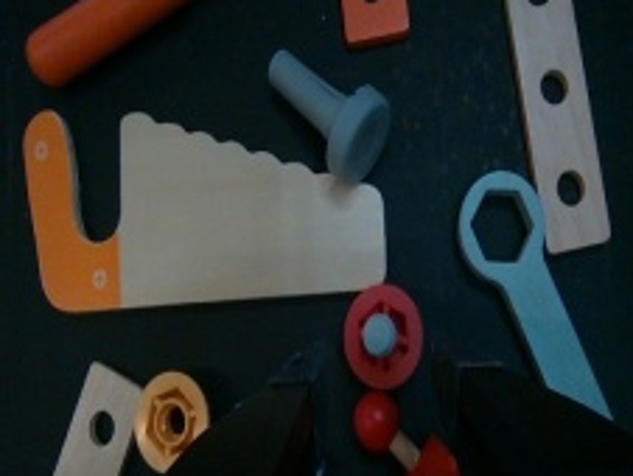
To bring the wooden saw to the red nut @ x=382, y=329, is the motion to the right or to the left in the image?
right
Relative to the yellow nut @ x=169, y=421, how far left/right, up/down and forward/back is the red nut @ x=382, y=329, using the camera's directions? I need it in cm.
right: 9.3; up: 3.2; back: 3.2
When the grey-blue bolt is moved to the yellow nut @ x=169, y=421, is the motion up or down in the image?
down
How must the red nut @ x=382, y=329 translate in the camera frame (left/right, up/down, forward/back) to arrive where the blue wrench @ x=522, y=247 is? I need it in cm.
right: 6.3; up: 2.6; forward: 3.0
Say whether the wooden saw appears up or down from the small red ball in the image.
up
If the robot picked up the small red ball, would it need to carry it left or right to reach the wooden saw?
left
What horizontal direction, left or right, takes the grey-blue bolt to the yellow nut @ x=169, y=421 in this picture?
left
